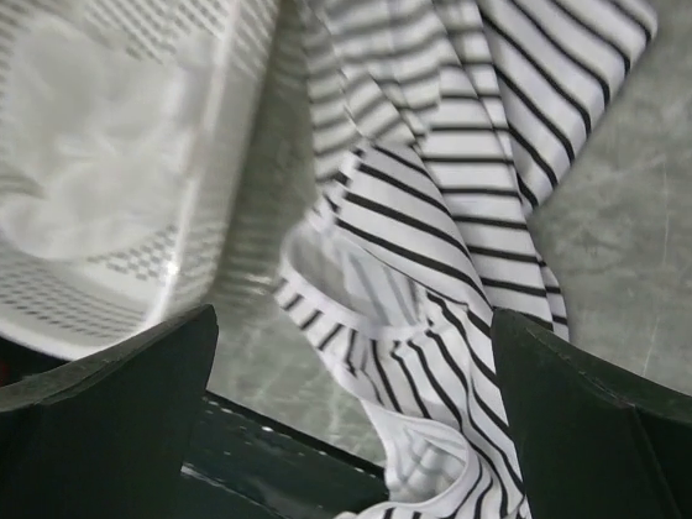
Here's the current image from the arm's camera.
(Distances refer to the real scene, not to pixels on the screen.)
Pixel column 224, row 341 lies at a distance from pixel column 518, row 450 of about 0.314 m.
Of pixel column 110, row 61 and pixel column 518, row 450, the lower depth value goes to pixel column 518, row 450.
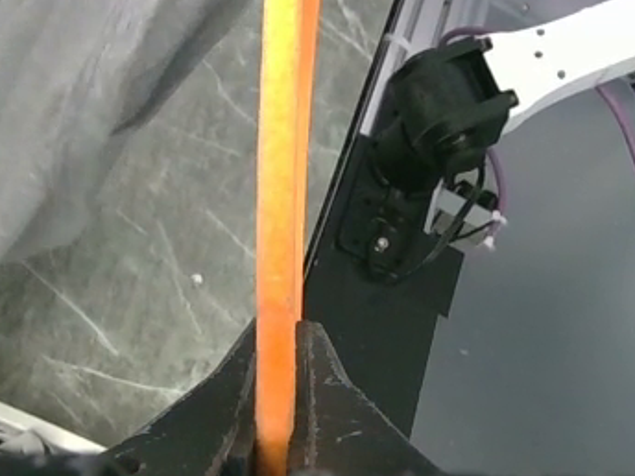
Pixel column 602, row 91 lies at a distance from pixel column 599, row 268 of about 0.218 m.
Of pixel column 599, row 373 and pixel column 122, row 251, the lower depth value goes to pixel column 122, row 251.
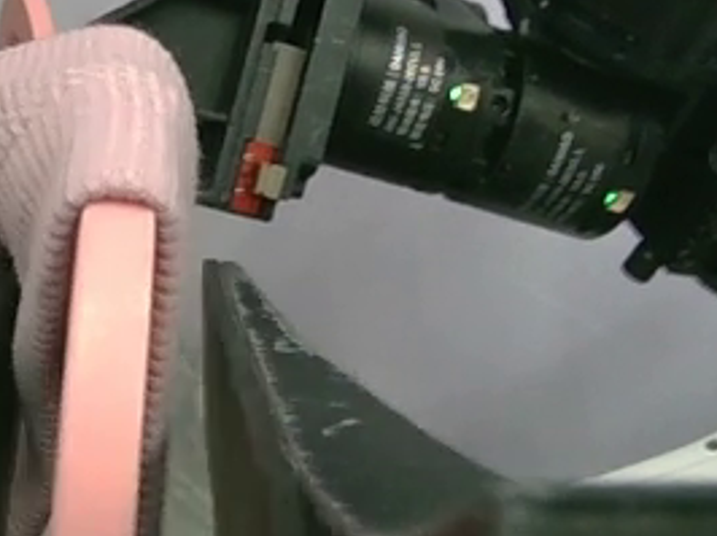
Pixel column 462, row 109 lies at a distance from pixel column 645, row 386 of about 0.539 m.
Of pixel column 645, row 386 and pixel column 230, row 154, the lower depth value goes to pixel column 230, row 154.
